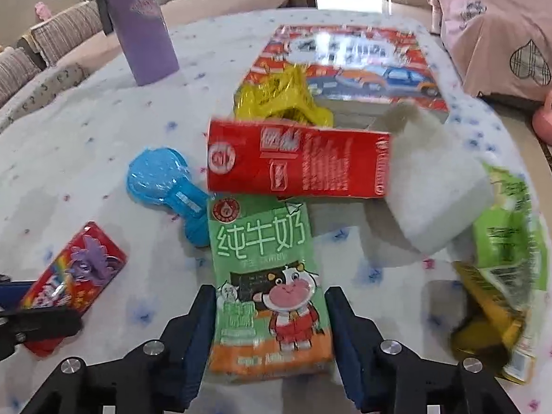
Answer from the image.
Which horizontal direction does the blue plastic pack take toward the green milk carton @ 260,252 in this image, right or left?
right
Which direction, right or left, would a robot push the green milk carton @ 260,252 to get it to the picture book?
right
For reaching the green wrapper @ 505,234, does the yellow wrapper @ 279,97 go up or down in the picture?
down
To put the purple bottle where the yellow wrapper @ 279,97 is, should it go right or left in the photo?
right
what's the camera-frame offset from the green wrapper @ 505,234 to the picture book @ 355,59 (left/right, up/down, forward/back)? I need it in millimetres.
left by 44, then up by 146, then forward by 108
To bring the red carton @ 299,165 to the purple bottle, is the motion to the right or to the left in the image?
left
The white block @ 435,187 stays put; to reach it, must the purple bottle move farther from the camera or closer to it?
closer
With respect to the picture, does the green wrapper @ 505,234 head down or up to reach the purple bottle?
up
